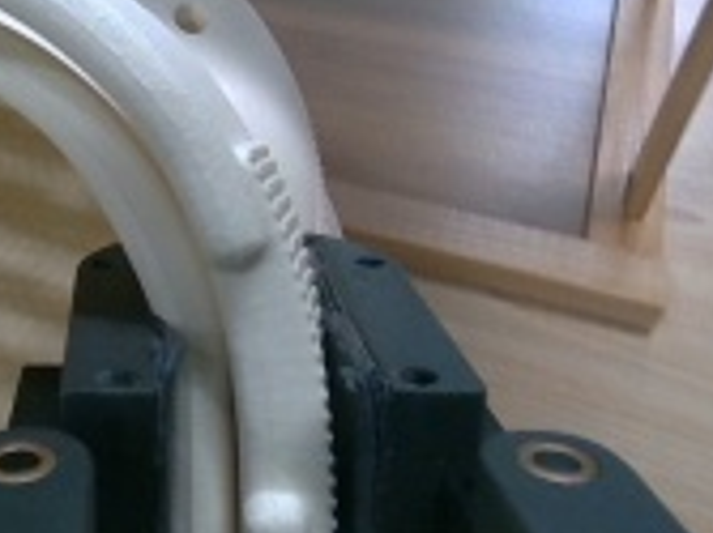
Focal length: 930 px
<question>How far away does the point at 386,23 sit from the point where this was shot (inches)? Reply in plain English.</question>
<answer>Roughly 14.2 inches.</answer>
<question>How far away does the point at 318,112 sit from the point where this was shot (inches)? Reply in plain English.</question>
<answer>Roughly 12.5 inches.</answer>
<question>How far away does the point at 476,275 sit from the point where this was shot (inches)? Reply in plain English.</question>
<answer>Roughly 10.8 inches.</answer>
